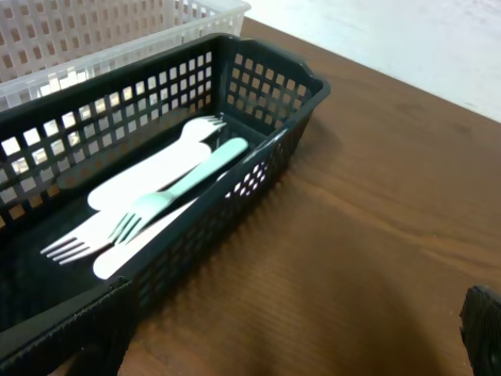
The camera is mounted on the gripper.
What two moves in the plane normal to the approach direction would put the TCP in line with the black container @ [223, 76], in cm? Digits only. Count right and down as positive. (-7.7, -2.4)
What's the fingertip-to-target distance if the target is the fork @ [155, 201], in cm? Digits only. 19.0
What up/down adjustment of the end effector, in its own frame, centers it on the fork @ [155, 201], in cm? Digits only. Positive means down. 4.7
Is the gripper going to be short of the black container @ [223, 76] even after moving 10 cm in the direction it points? yes
